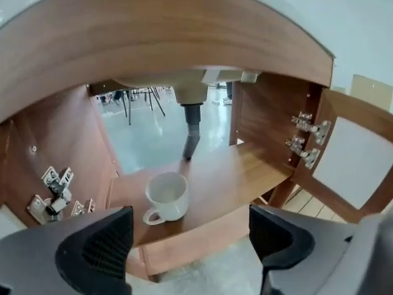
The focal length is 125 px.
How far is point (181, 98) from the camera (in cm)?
25.3
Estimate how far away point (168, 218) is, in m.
0.21
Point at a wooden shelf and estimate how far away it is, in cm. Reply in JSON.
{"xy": [239, 176], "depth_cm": 33.2}
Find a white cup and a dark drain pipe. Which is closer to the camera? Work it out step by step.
White cup: pixel (167, 197), depth: about 24.5 cm
Dark drain pipe: pixel (192, 131), depth: about 30.6 cm
Depths: 24.5 < 30.6
Closer: white cup
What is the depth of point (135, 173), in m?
0.37
